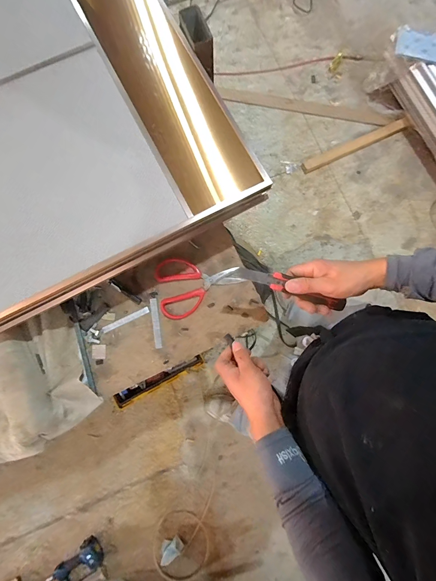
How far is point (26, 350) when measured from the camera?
0.54 m

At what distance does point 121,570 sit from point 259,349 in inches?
46.60

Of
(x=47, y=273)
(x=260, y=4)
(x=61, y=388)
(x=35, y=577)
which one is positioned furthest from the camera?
(x=260, y=4)

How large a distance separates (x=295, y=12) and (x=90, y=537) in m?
3.28

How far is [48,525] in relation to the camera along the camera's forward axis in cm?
133.3

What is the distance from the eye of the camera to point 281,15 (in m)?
1.92

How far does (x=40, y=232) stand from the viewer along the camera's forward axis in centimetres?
59.5

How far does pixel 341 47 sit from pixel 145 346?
239.1cm

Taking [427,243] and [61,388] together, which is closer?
[61,388]

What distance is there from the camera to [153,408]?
4.572 ft

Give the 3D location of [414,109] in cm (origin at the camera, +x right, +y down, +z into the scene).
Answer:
(111.0, -102.6, 160.2)

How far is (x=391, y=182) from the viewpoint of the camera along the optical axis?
5.414ft

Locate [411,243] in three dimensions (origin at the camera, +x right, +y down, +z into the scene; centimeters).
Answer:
(107.7, -26.2, 157.8)

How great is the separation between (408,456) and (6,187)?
75.3cm

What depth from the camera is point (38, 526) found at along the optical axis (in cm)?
132.6

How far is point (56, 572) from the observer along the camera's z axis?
126.9 centimetres

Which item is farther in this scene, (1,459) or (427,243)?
(427,243)

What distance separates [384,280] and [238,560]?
1.59 meters

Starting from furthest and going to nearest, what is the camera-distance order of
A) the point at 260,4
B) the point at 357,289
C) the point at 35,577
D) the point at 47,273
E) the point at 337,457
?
the point at 260,4 → the point at 35,577 → the point at 47,273 → the point at 357,289 → the point at 337,457

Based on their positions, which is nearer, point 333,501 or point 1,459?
point 333,501

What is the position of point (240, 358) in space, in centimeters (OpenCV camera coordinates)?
(4.0, 12.0, 50.2)

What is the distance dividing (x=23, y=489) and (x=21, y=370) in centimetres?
125.5

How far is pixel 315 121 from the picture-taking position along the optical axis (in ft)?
5.63
